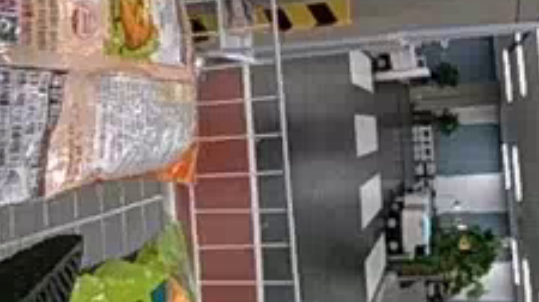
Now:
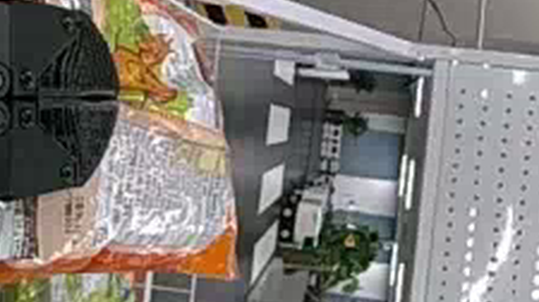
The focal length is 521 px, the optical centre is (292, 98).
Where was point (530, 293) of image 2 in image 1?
out of view
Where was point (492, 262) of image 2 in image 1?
out of view
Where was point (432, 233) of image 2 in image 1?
out of view
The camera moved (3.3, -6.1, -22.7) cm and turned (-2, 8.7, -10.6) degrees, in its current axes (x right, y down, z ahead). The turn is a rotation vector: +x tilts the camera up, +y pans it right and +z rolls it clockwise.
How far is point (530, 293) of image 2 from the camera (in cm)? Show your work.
In image 1: out of view, so can't triangulate
Depth by eye: about 55.6 cm
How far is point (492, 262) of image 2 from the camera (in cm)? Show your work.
In image 1: out of view, so can't triangulate
Depth by eye: about 55.7 cm
